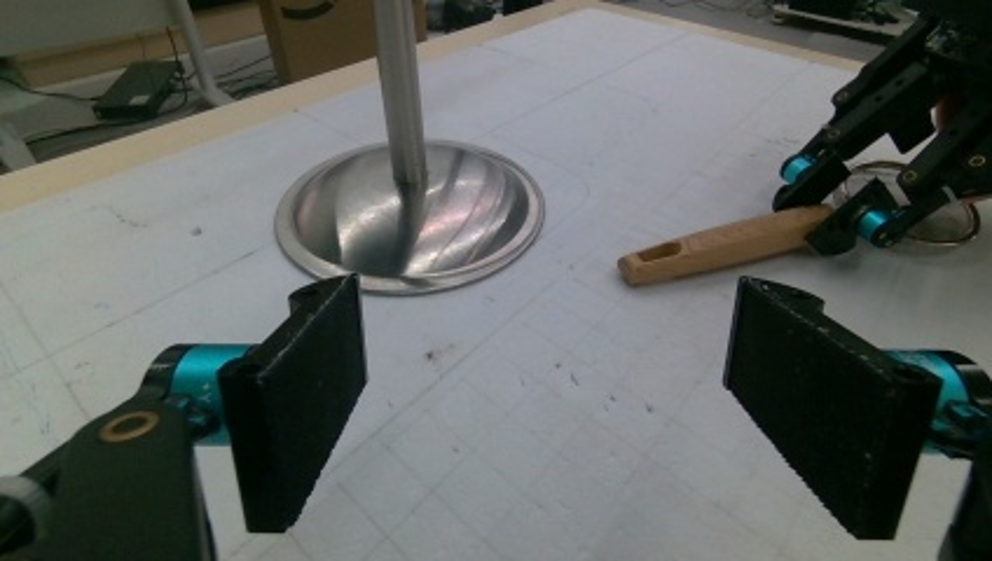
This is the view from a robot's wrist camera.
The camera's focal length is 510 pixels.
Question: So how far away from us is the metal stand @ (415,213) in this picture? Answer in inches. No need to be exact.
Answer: 11 inches

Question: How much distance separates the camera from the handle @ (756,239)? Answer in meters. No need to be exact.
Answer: 0.25 meters

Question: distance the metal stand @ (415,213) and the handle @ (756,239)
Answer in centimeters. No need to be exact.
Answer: 18 centimeters

